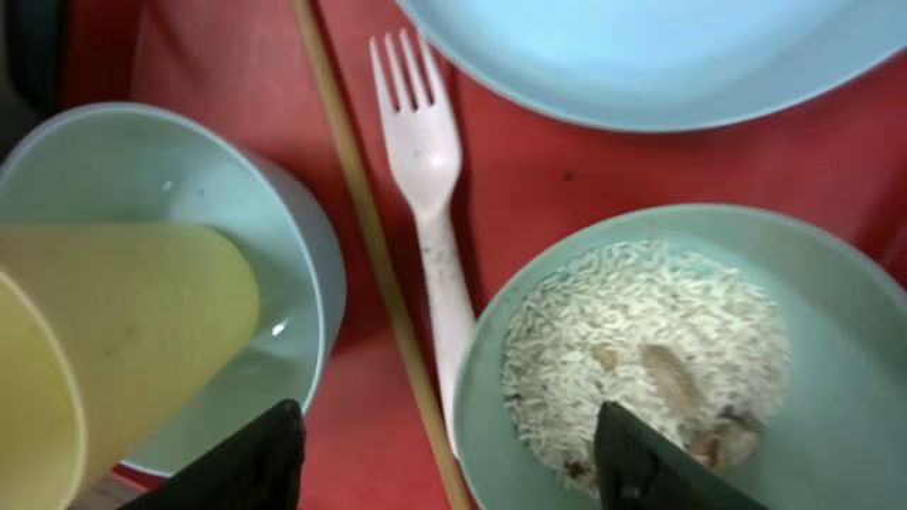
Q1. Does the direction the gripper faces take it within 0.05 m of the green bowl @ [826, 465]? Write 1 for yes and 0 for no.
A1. 0

